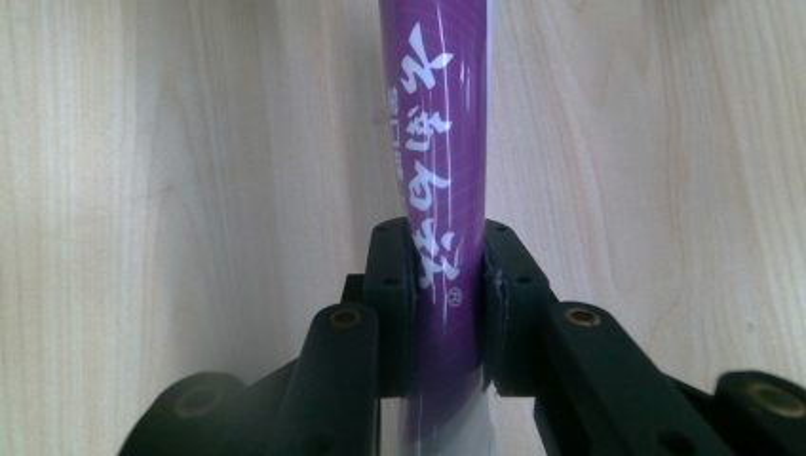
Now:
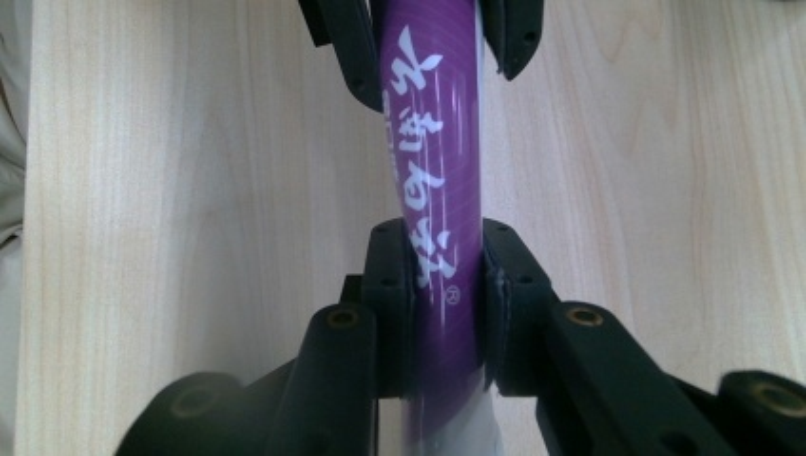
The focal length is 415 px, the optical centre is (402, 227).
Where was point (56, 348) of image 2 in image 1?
[17, 335]
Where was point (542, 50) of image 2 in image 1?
[507, 3]
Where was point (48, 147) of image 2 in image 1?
out of view
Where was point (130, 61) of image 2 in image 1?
[76, 34]
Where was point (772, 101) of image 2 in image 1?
[746, 43]
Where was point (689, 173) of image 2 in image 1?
[663, 121]
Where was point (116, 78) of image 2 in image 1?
[63, 53]
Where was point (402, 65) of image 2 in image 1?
moved
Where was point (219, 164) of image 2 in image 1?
[177, 137]
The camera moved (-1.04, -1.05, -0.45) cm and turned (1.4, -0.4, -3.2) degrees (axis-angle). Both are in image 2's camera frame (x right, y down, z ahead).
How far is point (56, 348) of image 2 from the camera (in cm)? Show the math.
Match in image 1: (17, 335)
Lens distortion: small
With the camera's turn undone = (17, 335) rotated by (-1.4, 0.4, 3.2) degrees = (14, 324)
Parallax in x = 14 - 56 = -42 px
Pixels from centre = 14 - 402 = -388 px
Depth = (focal length * move right - pixels from centre * move ahead) / parallax = (415 * (-1.04) - (-388) * (-0.45)) / (-42) = (-431.6 - 174.6) / (-42) = -606.2 / (-42) = 14.4 cm
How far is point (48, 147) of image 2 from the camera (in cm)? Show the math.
Match in image 1: out of view, so can't triangulate
Estimated depth ≈ 16.1 cm
